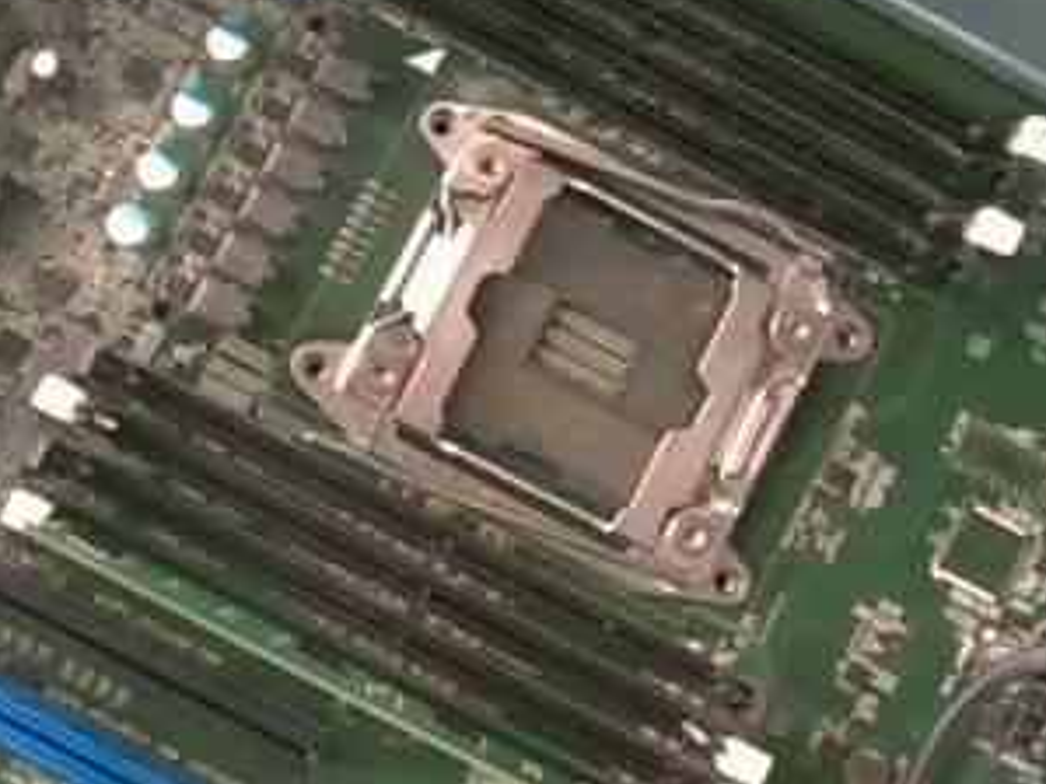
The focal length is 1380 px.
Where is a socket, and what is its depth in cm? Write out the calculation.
Location: (578, 341)
Endpoints: (399, 257), (773, 432)
Apparent size = sqrt((773 - 399)^2 + (432 - 257)^2) = 413 px
Physical size ≈ 8.3 cm
Depth = focal length * physical size / apparent size = 1380 * 8.3 / 413 = 27.7 cm
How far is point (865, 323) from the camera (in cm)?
28.2
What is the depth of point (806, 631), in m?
0.280
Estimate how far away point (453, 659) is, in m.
0.271
